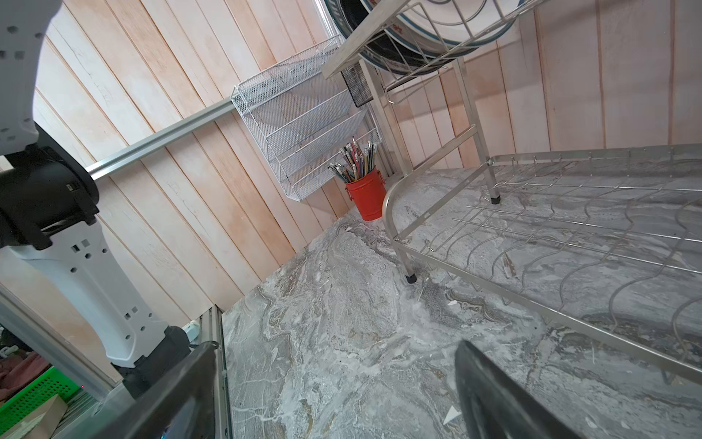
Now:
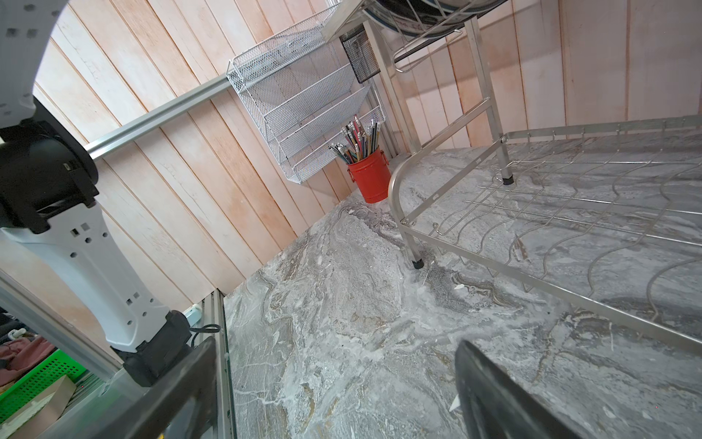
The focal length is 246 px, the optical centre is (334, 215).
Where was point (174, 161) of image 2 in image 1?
[177, 179]
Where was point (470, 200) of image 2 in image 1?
[462, 219]
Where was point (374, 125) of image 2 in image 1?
[371, 147]
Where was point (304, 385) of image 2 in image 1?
[302, 401]
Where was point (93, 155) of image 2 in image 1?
[98, 174]
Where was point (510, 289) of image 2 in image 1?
[500, 305]
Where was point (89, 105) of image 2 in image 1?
[99, 125]
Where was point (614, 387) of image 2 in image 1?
[595, 398]
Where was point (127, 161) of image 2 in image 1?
[133, 179]
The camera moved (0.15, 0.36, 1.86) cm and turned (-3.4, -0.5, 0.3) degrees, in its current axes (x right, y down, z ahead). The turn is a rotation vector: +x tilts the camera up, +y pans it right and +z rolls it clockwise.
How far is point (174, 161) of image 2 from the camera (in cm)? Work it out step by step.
In image 1: (177, 179)
Lens distortion: small
Corrected for the turn = (177, 179) rotated by (3.4, 0.5, -0.3) degrees = (178, 165)
Disparity in x = 178 - 174 = 4 px, too small to triangulate
Depth by eye ≈ 63.3 cm
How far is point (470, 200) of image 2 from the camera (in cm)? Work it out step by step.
In image 1: (462, 219)
Lens distortion: small
Corrected for the turn = (462, 219) rotated by (3.4, 0.5, -0.3) degrees = (465, 204)
Disparity in x = 465 - 470 = -5 px, too small to triangulate
Depth by eye ≈ 46.1 cm
